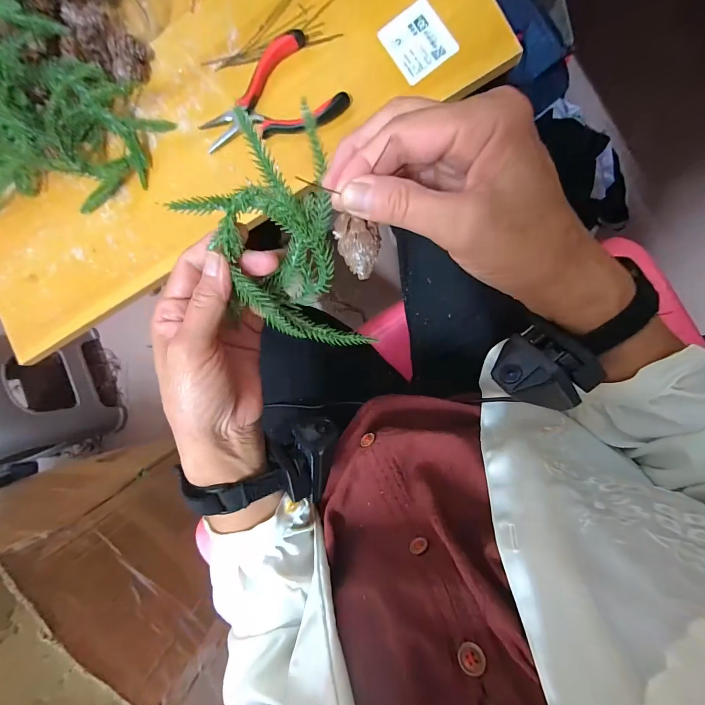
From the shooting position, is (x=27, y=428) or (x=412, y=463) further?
(x=27, y=428)

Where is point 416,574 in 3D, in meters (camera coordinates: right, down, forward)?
(0.038, 0.131, 0.202)

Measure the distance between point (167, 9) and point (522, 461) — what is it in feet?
1.713

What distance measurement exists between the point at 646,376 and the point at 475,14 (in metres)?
0.324

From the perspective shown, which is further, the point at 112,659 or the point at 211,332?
the point at 112,659

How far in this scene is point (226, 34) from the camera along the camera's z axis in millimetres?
333

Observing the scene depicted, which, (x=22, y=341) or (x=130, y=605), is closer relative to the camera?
(x=22, y=341)

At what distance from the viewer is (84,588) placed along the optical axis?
17.37 inches

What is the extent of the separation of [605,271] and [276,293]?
0.584ft

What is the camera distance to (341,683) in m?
0.170

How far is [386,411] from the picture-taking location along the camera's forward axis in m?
0.310

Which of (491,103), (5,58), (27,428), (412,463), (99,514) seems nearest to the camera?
(491,103)

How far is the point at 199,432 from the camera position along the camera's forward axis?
0.201m

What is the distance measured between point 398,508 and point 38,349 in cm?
43.8

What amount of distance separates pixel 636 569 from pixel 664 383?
0.116 m

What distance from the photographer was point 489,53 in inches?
11.61

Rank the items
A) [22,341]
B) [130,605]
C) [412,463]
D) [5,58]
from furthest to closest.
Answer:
[130,605] > [22,341] > [5,58] > [412,463]

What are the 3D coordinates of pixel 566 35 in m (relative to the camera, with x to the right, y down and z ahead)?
(0.342, -0.508, 0.549)

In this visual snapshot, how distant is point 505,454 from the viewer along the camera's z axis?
0.745ft

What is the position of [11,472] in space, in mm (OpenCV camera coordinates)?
(-1071, 375, 1076)

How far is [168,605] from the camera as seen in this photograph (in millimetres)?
504

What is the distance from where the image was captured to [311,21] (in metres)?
0.320

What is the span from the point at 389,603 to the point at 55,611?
0.461m
